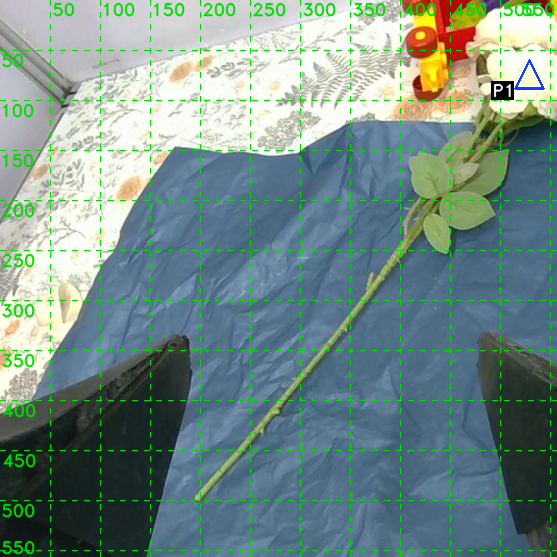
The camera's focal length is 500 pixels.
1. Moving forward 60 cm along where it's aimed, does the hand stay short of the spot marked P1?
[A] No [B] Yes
[A] No
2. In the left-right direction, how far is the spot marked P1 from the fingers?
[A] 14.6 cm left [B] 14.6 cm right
[B] 14.6 cm right
